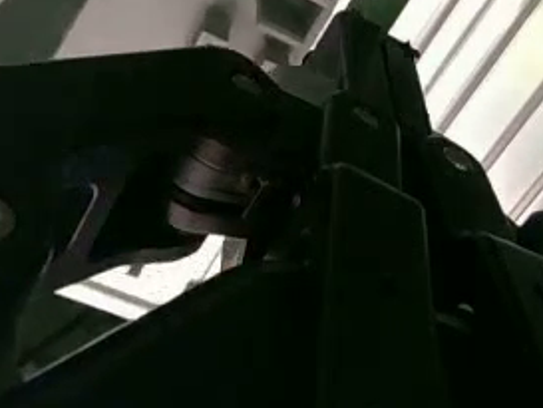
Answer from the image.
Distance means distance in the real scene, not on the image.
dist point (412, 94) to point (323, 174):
4.9cm.
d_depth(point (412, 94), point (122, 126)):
4.9cm.
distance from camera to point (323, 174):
10.3cm.
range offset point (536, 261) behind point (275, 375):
2.4cm.
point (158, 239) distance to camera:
11.2cm.
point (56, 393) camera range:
6.8cm.
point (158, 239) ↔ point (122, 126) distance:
2.2cm.
